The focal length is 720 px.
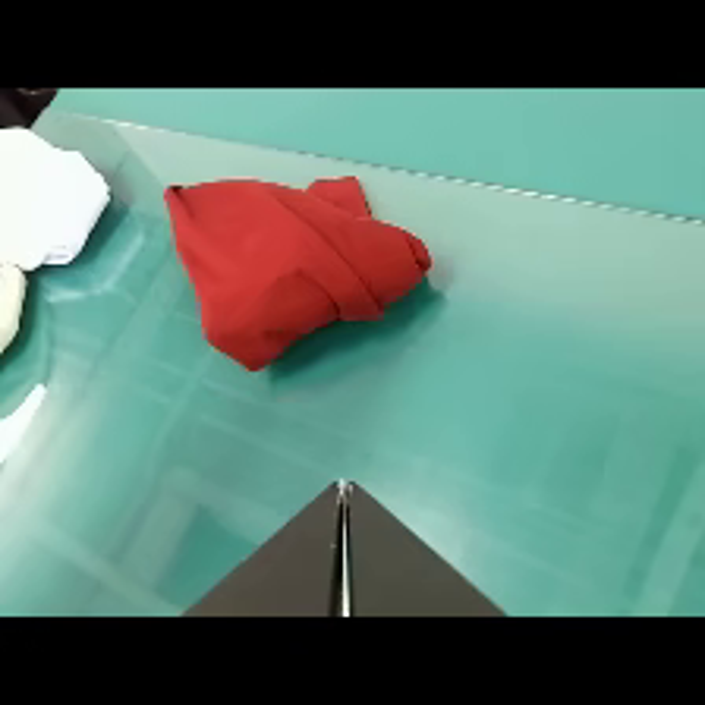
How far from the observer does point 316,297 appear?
52.4 centimetres

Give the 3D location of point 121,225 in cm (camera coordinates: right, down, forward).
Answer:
(-19.3, -17.4, 75.2)

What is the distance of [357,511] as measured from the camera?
0.151 metres

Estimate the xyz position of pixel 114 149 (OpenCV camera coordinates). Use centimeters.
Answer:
(-21.3, -27.1, 80.6)

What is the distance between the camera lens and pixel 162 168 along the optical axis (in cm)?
76.5

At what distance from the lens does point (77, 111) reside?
2.819 feet

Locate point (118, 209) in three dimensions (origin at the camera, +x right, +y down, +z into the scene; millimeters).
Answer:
(-199, -193, 764)

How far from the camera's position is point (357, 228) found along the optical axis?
0.529 metres

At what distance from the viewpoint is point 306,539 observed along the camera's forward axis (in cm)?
13.4

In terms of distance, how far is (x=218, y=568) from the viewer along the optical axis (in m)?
0.550

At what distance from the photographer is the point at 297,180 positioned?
2.263 feet

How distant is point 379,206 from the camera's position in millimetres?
642

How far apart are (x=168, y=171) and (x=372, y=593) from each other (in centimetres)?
70.8
